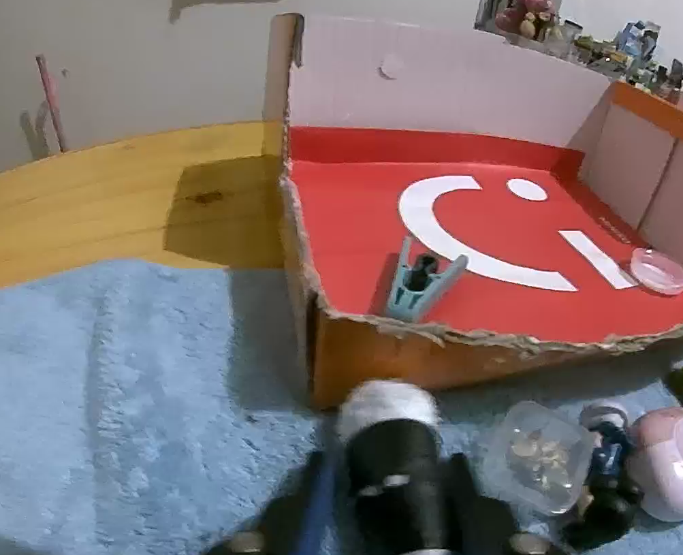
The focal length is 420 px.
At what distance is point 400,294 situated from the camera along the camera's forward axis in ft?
0.53

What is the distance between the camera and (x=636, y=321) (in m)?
0.18

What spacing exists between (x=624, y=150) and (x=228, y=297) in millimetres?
317

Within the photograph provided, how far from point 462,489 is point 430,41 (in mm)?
267

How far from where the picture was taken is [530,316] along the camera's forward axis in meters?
0.17

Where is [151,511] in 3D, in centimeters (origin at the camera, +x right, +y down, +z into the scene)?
(-5.9, 6.6, 10.1)

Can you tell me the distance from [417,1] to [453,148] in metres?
1.00

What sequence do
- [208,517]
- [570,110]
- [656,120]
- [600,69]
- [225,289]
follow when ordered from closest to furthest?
[208,517], [225,289], [656,120], [570,110], [600,69]

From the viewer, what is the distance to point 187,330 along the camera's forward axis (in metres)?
0.16

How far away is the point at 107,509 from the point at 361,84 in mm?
263

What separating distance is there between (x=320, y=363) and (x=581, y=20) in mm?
1496

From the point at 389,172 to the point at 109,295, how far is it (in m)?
0.19

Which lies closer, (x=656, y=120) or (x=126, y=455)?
(x=126, y=455)

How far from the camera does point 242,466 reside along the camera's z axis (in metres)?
0.12

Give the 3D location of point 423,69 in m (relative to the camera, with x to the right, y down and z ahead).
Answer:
(0.051, -0.145, 0.257)

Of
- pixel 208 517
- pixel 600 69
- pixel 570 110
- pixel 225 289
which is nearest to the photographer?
pixel 208 517

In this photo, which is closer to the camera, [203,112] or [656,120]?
[656,120]

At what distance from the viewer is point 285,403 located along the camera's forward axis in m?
0.13

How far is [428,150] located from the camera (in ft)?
0.95

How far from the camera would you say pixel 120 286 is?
17.0cm

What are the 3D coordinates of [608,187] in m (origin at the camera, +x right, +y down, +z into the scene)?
(0.219, -0.086, 0.295)

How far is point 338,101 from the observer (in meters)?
0.26

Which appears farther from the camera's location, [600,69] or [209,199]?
[600,69]
